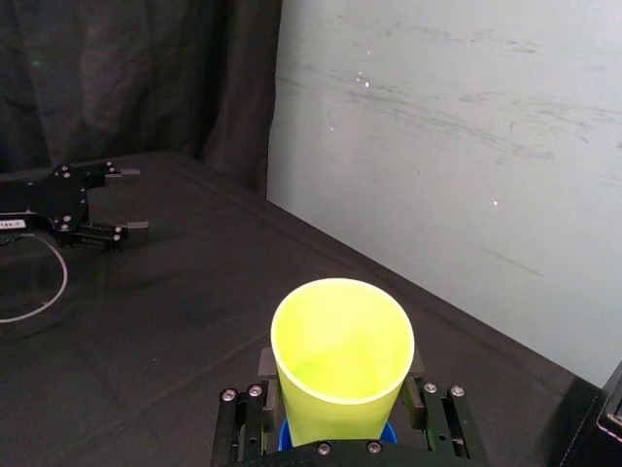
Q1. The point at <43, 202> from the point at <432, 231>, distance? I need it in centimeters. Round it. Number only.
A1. 63

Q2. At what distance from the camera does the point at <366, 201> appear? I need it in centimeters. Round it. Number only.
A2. 86

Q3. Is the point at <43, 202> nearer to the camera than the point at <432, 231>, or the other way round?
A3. point at <43, 202>

